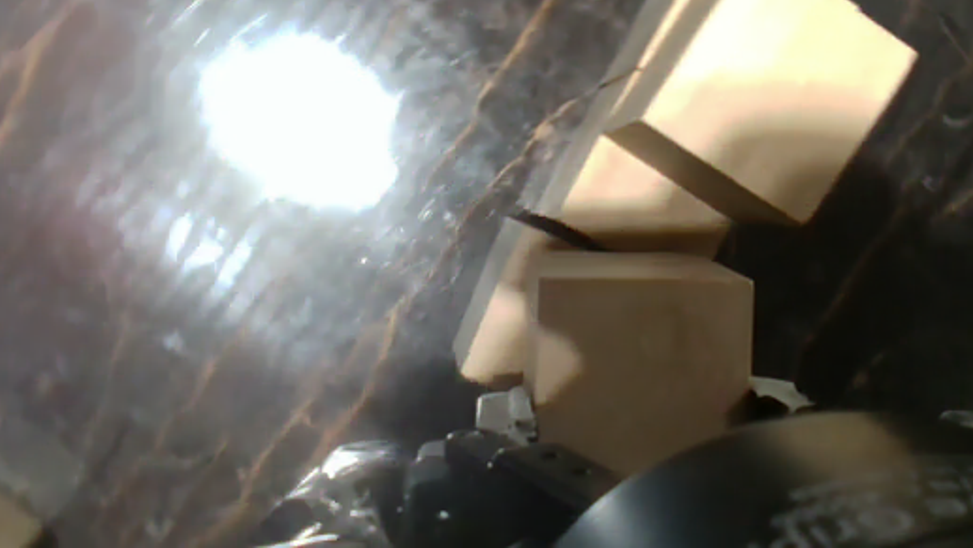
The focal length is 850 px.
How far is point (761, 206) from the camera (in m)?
0.213
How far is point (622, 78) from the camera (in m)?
0.271
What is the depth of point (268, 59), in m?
0.288
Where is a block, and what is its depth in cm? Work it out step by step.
Pixel: (640, 341)
Endpoints: (528, 361), (750, 366)
Apparent size = sqrt((750 - 528)^2 + (366 - 361)^2) = 222 px
True size ≈ 4.6 cm
Depth = focal length * true size / apparent size = 850 * 4.6 / 222 = 17.6 cm
